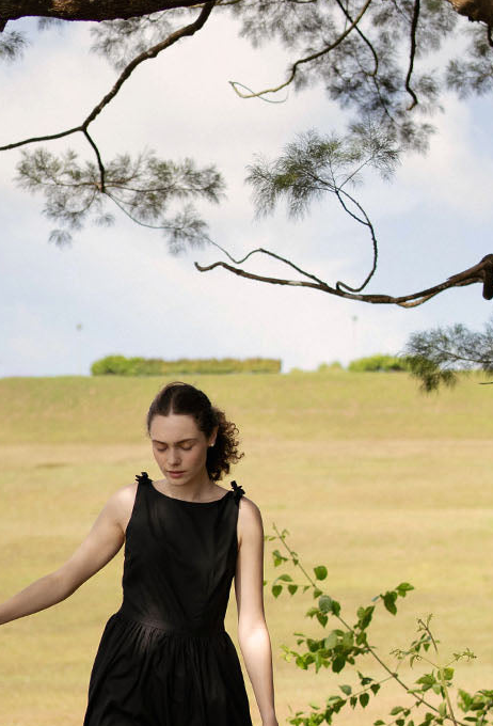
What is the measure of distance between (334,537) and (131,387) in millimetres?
25059

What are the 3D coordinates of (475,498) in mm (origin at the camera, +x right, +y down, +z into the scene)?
(4561, 2693, 24101)

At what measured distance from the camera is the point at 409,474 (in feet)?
90.7

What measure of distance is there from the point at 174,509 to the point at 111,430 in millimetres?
35270

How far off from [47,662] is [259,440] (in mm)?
21731

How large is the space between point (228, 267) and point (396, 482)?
75.4 feet

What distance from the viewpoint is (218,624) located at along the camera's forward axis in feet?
9.23

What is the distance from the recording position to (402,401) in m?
39.9

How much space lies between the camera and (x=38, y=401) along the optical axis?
138 feet

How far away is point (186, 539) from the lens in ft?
9.18

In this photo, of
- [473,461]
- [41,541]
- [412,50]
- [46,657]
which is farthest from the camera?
[473,461]

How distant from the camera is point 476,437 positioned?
35063 millimetres

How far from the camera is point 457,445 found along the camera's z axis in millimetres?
32207

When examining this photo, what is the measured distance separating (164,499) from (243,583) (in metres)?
0.27

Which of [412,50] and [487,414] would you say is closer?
[412,50]

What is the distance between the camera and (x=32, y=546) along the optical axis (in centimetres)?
1989

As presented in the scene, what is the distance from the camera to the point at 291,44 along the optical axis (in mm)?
5775

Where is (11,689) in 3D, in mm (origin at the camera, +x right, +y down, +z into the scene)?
(-2220, 3084, 11592)

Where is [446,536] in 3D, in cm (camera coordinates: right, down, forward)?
(323, 280, 1952)

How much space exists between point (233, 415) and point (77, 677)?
974 inches

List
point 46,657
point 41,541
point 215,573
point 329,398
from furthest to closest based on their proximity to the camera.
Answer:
point 329,398, point 41,541, point 46,657, point 215,573

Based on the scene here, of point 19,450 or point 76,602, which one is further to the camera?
point 19,450

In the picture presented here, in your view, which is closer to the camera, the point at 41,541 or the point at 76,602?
the point at 76,602
